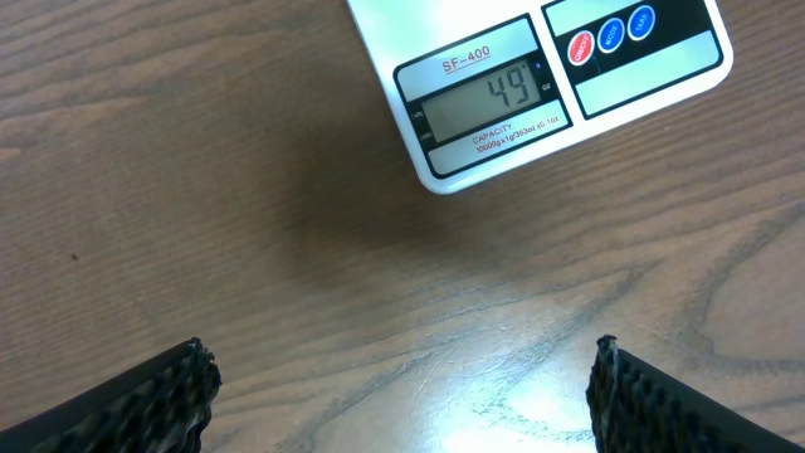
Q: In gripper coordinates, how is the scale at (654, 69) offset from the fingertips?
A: 4.5 inches to the right, then 2.2 inches up, then 4.9 inches forward
